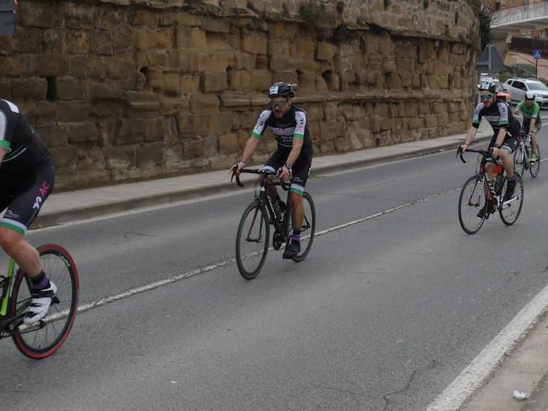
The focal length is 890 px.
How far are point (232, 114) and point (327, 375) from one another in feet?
42.3

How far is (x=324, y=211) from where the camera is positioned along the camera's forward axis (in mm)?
12693

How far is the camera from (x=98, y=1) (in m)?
14.5

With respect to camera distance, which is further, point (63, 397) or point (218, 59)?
point (218, 59)

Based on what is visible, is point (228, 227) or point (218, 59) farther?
point (218, 59)

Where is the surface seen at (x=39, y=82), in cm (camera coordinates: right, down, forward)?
(-351, -185, 1356)

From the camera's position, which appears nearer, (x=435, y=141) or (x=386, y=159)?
(x=386, y=159)

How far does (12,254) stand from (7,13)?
6.09 m

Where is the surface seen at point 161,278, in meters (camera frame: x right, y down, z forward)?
(-1.00, 0.65, 8.11)

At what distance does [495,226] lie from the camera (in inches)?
451

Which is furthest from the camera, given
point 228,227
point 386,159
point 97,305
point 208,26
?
point 386,159

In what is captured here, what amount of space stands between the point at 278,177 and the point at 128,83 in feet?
25.0

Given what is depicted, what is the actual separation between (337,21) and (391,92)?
4.14 metres

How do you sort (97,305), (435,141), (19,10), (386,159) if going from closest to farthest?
(97,305)
(19,10)
(386,159)
(435,141)

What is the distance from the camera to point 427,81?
27.7 m

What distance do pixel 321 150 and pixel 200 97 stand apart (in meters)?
5.41

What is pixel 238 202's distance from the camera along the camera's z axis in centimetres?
1373

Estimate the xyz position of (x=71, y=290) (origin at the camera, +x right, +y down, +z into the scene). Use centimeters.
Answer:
(-134, 56, 606)

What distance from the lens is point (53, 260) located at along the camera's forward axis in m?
5.89

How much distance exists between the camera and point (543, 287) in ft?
25.1

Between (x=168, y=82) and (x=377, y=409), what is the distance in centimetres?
1214

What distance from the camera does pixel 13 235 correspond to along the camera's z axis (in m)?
5.26

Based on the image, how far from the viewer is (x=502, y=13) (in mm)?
70818
